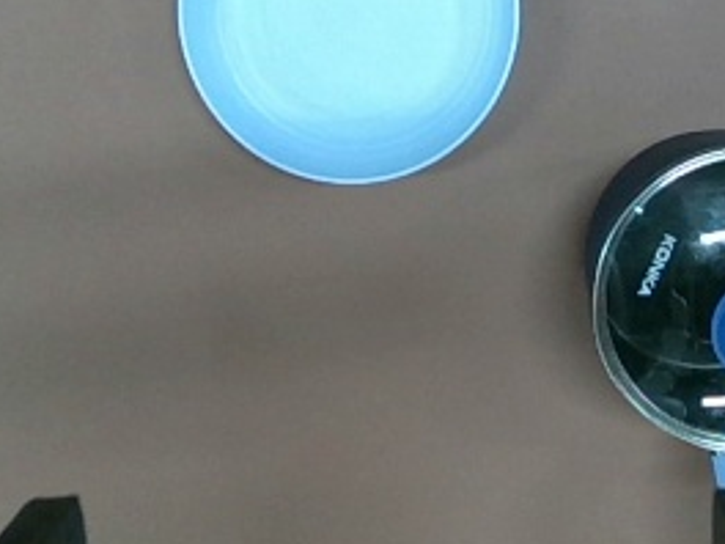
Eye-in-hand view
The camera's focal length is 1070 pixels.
If you measured straight from the pale blue plate at x=350, y=12 to pixel x=693, y=248 with a ruler, what would you get? A rough figure will do.
Answer: 24 cm
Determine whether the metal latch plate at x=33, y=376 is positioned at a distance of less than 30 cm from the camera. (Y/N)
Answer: I can't find the metal latch plate in this picture.
How far off is pixel x=514, y=537 from whoever took this picture? A rough figure will do.
Answer: 71 cm
Pixel x=600, y=484 is how far from the camera? A rough figure will do.
Answer: 70 cm
